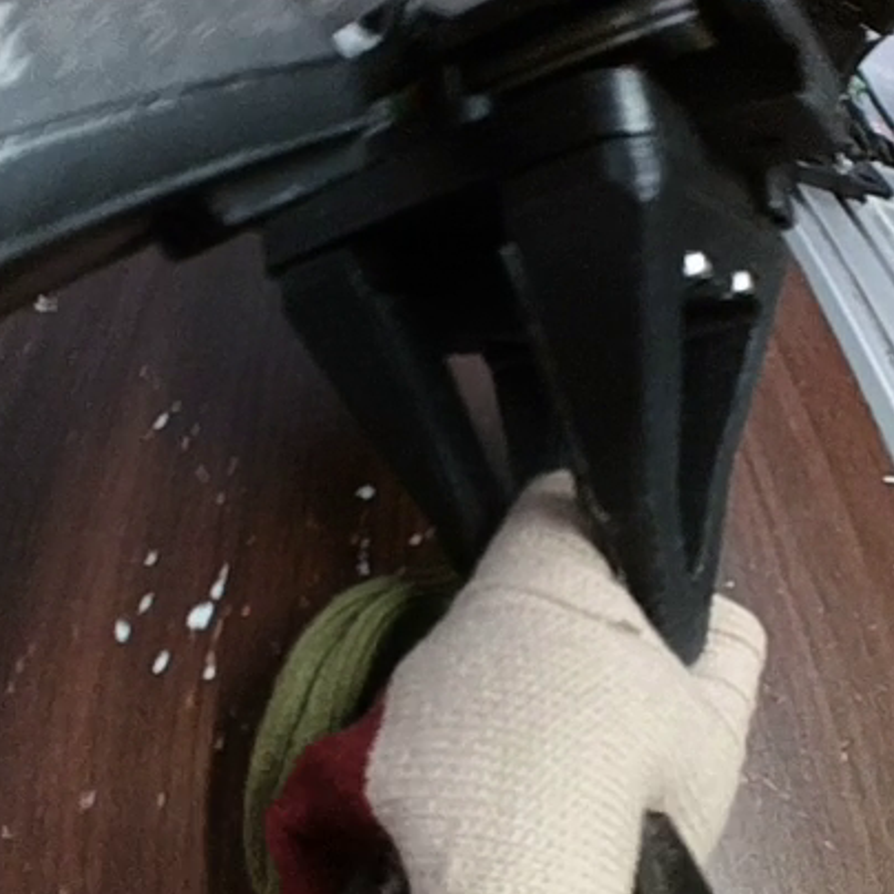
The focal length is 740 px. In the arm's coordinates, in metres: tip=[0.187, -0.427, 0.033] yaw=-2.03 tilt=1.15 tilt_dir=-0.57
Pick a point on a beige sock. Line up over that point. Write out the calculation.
Beige sock: pixel (523, 777)
Where the gripper would land: (527, 846)
Error right in the image ≈ -0.007 m
Error up in the image ≈ 0.002 m
Image right, in the arm's axes = (cos(yaw), sin(yaw)) = (cos(-2.03), sin(-2.03)) = (-0.443, -0.896)
Image up, in the arm's axes = (-sin(yaw), cos(yaw)) = (0.896, -0.443)
Move = error right × image right + error up × image up = -0.007 × (-0.443, -0.896) + 0.002 × (0.896, -0.443) = (0.005, 0.005) m
Goal = tip + move = (0.187, -0.427) + (0.005, 0.005) = (0.192, -0.422) m
Distance to move = √(0.005² + 0.005²) = 0.007 m
Lined up before moving (within 0.02 m)? 0.007 < 0.02, so yes
